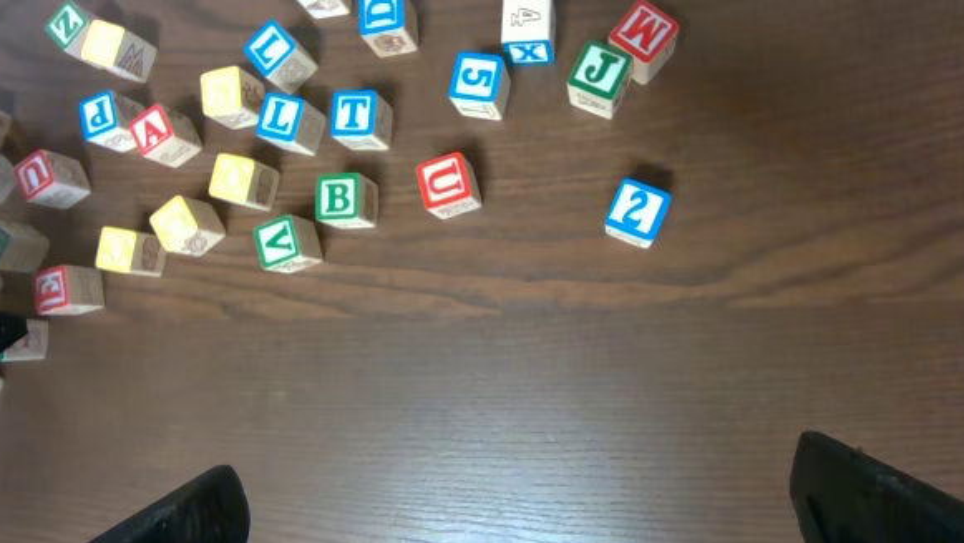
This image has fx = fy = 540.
To line up with the gripper, the yellow cube at (244,183) must be moved to the right in this image.
From the yellow block at (118,239), the jaws are off to the right as seen in the photo.
